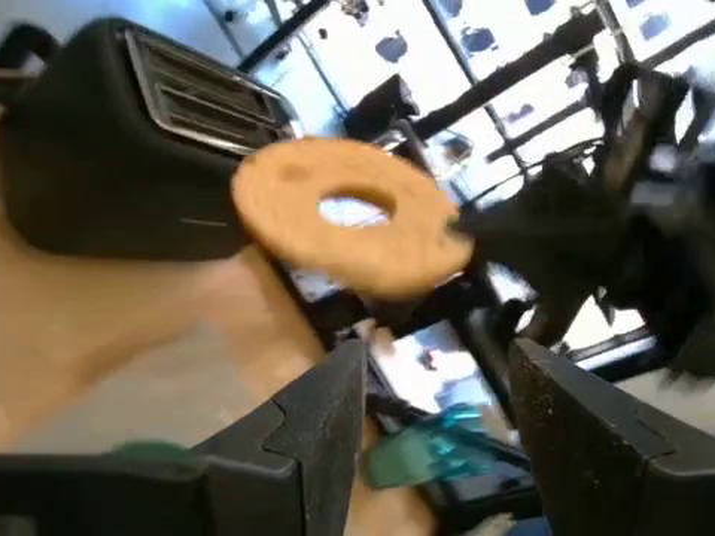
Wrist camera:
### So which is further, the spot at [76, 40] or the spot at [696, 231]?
the spot at [76, 40]

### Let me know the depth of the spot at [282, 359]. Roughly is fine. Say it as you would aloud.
six hundred twenty-four millimetres

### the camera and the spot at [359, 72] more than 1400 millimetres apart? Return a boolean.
true

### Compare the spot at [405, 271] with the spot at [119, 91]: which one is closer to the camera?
the spot at [405, 271]

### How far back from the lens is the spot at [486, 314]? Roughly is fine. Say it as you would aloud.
one thousand one hundred ten millimetres

